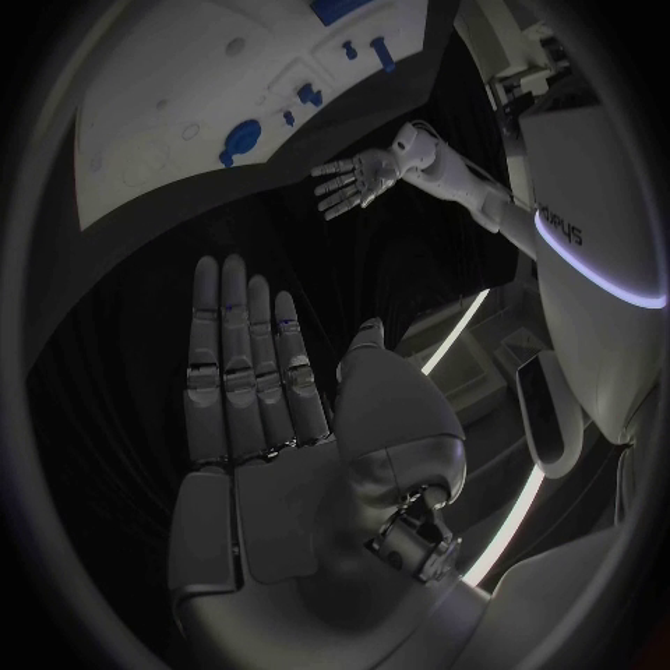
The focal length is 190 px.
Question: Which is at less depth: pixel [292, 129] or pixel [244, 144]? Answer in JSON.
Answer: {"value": "pixel [244, 144]"}

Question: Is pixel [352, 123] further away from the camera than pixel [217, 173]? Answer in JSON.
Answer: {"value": true}

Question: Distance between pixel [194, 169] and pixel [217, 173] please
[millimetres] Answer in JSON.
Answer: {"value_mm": 73}

